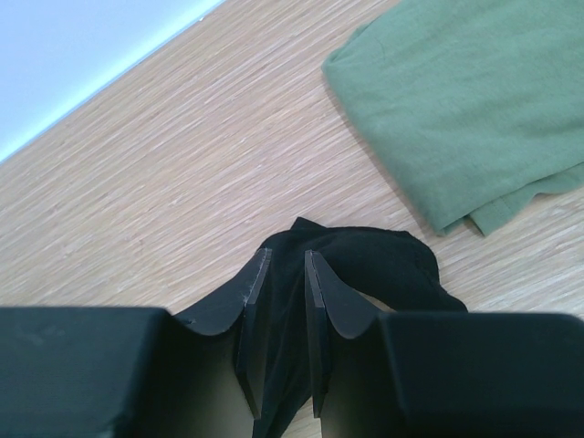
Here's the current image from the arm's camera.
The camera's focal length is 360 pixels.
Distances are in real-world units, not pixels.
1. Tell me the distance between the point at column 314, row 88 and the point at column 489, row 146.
0.183 metres.
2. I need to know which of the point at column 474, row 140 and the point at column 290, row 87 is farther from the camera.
The point at column 290, row 87.
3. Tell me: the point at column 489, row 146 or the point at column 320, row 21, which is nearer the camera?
The point at column 489, row 146.
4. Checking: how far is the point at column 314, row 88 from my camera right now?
0.356 metres.
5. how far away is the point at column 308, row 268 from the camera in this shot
0.122 metres.
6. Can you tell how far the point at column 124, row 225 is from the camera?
0.394 metres.
